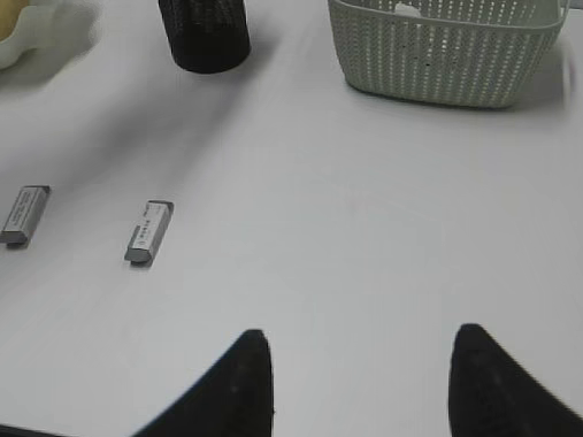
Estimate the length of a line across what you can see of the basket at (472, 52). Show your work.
Actual size ≈ 17.6 cm
Opposite edges: (337, 54), (544, 54)
Size in the image = 544 - 337 = 207 px
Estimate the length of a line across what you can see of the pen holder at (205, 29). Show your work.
Actual size ≈ 7.2 cm
Opposite edges: (168, 36), (248, 36)
Size in the image = 248 - 168 = 80 px
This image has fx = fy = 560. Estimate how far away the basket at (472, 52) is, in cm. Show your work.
Depth = focal length × actual size / size in the image = 560 × 17.6 / 207 = 47.6 cm
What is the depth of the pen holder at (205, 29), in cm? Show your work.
Depth = focal length × actual size / size in the image = 560 × 7.2 / 80 = 50.4 cm
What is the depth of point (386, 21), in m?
0.453
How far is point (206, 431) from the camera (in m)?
0.079
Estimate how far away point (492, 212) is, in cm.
43.8
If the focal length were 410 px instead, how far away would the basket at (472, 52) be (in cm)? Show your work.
Depth = focal length × actual size / size in the image = 410 × 17.6 / 207 = 34.9 cm
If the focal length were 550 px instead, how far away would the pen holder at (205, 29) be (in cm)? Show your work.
Depth = focal length × actual size / size in the image = 550 × 7.2 / 80 = 49.5 cm
